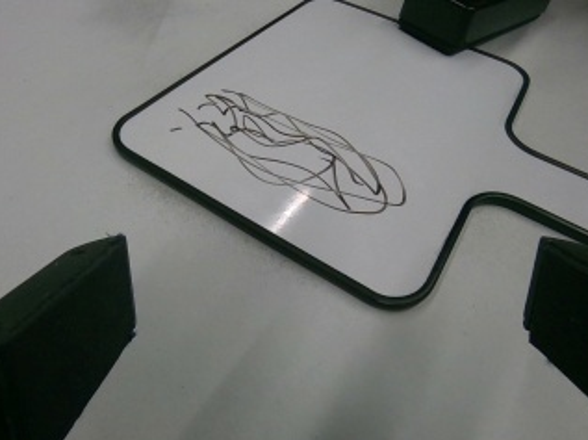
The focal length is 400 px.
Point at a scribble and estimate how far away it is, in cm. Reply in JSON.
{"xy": [292, 153], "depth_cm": 19.4}
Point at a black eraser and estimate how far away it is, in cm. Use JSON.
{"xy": [453, 23], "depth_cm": 24.5}
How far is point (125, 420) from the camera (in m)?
0.12
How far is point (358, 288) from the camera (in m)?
0.15
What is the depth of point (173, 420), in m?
0.12
